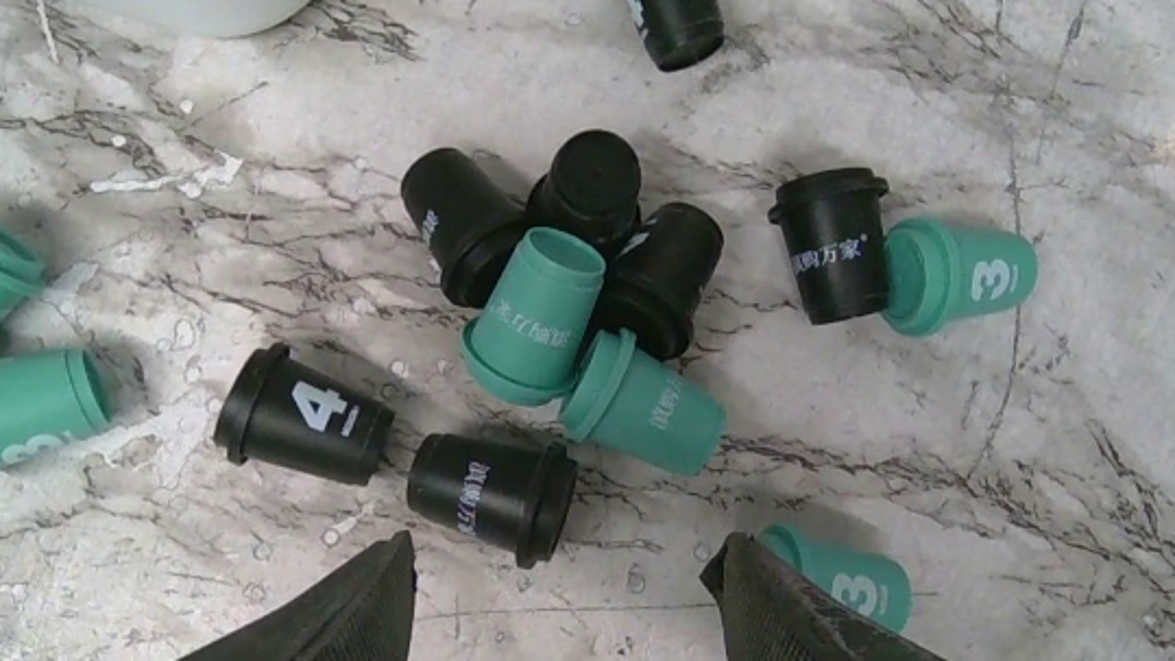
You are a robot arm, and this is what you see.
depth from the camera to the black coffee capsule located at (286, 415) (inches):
9.1
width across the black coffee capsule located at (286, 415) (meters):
0.028
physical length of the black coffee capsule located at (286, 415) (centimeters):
4.3
